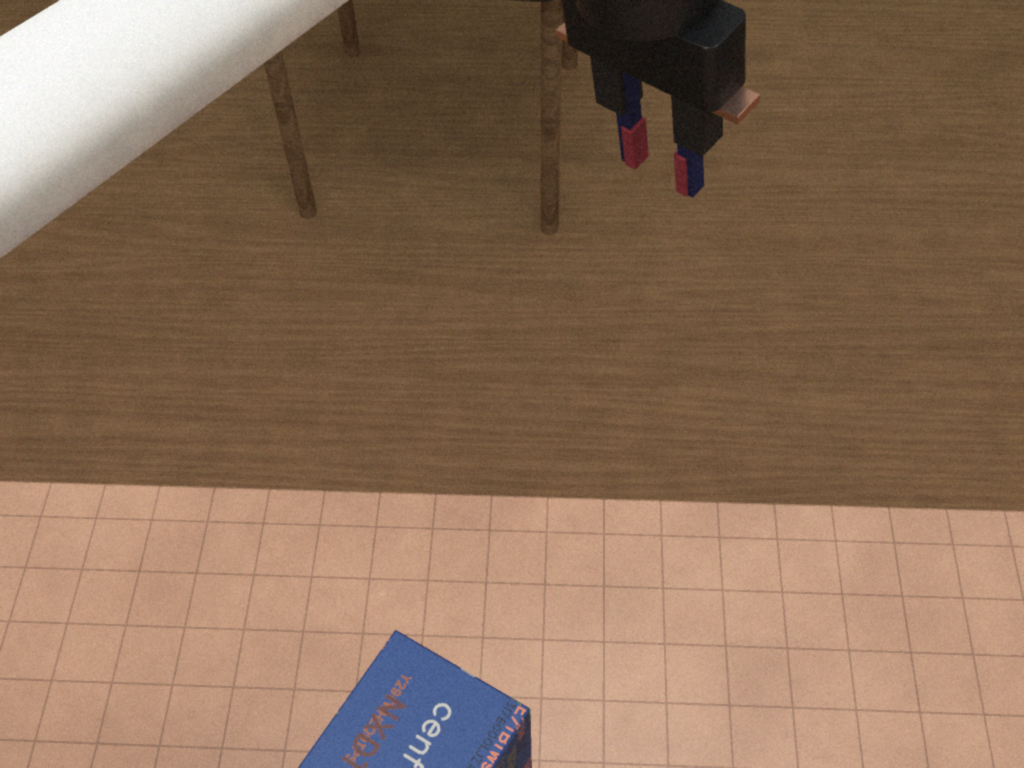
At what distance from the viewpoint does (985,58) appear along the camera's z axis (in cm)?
206.2

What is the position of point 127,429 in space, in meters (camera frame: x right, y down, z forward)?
(-0.531, 0.063, 1.662)

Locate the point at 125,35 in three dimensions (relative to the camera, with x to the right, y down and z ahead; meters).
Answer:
(-0.099, -0.089, 0.307)

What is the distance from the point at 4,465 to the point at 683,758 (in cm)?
129.4

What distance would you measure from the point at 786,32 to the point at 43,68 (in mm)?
1988

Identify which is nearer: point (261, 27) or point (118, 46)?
point (118, 46)

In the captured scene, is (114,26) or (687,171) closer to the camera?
(114,26)

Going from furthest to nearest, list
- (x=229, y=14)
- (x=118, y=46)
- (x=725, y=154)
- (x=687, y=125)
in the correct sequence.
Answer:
(x=725, y=154), (x=687, y=125), (x=229, y=14), (x=118, y=46)

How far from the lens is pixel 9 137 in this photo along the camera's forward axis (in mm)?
284

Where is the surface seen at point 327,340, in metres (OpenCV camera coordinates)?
(-0.267, -0.063, 1.743)

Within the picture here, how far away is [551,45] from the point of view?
1552 mm

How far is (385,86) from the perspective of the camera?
6.732ft

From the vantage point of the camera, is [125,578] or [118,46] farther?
[125,578]

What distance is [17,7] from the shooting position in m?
2.194

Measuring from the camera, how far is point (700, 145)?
0.649m

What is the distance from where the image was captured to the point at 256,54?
34.3cm

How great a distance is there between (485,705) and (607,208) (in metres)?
1.536

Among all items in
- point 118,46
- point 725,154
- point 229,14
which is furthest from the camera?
point 725,154

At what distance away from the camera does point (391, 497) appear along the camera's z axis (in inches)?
27.00

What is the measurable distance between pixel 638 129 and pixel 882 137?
4.567 ft

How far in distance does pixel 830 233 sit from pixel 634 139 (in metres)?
1.220

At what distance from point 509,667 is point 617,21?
0.329 meters

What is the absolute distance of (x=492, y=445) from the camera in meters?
1.635
